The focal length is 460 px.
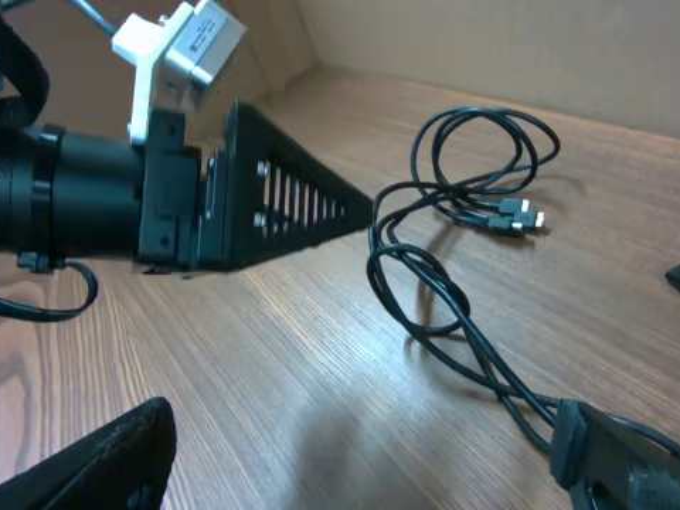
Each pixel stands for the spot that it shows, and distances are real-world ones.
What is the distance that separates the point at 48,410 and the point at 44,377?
5.1cm

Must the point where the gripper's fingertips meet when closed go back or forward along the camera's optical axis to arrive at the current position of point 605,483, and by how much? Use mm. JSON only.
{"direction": "back", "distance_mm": 21}

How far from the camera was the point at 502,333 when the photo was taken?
0.326 m

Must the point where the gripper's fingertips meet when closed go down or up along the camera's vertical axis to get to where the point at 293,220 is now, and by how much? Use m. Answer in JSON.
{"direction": "up", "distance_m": 0.050}

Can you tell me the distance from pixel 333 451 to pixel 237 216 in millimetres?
199

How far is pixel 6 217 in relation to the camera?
0.600 ft

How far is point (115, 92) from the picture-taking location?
745 millimetres

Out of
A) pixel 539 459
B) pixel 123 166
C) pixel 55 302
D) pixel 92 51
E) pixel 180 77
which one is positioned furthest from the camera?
pixel 92 51

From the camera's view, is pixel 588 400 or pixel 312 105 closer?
pixel 588 400

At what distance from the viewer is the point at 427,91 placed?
0.649 m

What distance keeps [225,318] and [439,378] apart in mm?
220

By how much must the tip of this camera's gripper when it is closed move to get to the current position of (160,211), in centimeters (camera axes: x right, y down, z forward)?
(-7.5, -5.1, 8.7)

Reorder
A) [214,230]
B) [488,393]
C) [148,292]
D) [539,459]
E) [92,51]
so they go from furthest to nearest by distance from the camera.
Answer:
[92,51]
[148,292]
[488,393]
[539,459]
[214,230]

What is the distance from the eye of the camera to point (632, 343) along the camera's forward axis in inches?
11.25

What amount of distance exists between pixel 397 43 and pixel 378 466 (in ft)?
1.901

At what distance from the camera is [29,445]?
41.6cm

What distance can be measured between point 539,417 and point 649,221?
19.3 cm

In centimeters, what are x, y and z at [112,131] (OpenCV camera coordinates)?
(-36.7, -20.1, 76.5)

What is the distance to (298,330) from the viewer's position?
15.76 inches

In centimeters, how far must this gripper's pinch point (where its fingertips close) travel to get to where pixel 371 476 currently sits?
21.9

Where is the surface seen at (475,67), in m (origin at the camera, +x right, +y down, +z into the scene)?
(0.171, -0.237, 0.566)

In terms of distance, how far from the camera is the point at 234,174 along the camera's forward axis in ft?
0.587

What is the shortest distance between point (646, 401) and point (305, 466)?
217 mm

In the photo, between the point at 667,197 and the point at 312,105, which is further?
the point at 312,105

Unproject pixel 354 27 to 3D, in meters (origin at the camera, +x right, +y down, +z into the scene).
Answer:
(0.024, -0.357, 0.718)

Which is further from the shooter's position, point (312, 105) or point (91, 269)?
point (312, 105)

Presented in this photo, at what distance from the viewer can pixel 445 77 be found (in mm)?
622
